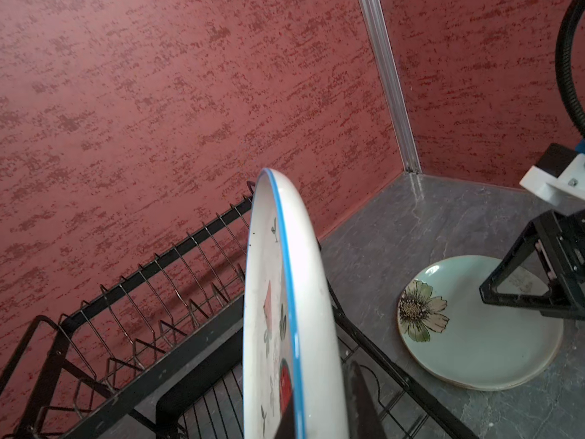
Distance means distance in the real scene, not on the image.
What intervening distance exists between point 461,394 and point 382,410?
3.83 inches

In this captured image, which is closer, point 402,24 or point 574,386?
point 574,386

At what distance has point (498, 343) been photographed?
12.85 inches

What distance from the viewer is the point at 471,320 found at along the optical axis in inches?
14.27

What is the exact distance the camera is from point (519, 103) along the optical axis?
1.625 feet

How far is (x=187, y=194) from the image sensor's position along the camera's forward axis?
0.586 metres

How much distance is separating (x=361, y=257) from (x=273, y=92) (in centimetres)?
37.8

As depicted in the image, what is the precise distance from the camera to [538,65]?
17.34 inches

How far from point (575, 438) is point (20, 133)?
772 mm

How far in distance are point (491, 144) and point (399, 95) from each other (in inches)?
10.35

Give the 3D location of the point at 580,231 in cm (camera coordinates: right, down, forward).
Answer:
(20.3, 0.8, 17.5)

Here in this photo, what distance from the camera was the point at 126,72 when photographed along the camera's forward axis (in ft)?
1.642

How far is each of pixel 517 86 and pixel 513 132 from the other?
91 millimetres

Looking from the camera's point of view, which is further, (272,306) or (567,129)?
(567,129)

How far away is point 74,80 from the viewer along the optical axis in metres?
0.478

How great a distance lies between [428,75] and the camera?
633 millimetres

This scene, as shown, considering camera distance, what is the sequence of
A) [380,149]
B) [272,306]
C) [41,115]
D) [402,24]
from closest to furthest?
1. [272,306]
2. [41,115]
3. [402,24]
4. [380,149]

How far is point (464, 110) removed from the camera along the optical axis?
0.602m

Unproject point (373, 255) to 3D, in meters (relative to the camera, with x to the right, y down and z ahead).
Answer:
(0.174, 0.070, 0.582)

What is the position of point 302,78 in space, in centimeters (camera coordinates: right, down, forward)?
(2.6, -29.2, 63.0)

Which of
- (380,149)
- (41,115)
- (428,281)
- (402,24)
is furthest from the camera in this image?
(380,149)

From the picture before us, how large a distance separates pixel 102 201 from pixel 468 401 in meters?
0.613

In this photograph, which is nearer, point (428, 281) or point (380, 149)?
point (428, 281)
